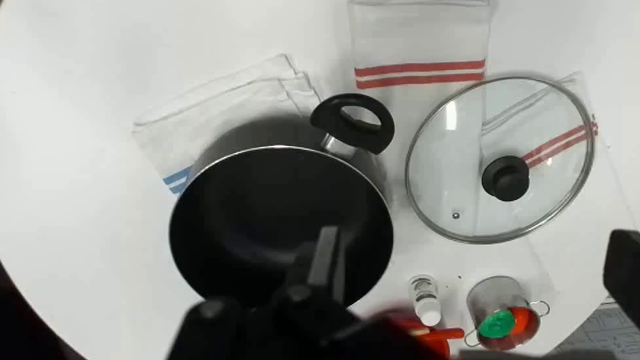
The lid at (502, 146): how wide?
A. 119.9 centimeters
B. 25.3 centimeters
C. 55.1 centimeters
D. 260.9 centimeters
B. 25.3 centimeters
